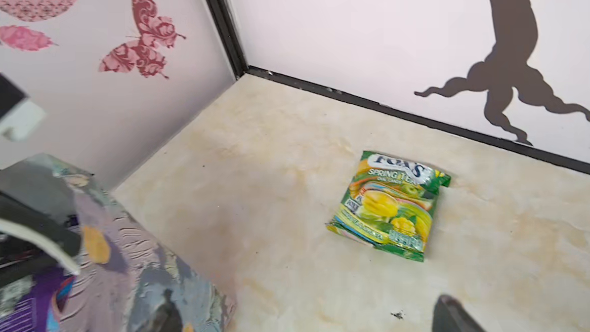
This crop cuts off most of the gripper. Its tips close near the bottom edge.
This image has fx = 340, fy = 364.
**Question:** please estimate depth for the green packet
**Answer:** 44.9cm

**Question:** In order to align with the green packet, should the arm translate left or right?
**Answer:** Right

